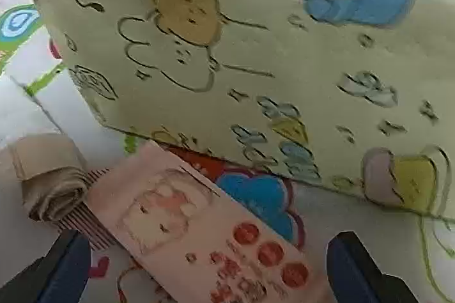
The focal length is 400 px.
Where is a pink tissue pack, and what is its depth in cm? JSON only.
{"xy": [205, 249], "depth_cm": 12.8}
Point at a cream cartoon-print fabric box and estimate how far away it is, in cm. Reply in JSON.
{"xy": [351, 62], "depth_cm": 8.9}
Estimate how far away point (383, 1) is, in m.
0.072
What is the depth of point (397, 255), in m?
0.125
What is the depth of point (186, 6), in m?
0.093
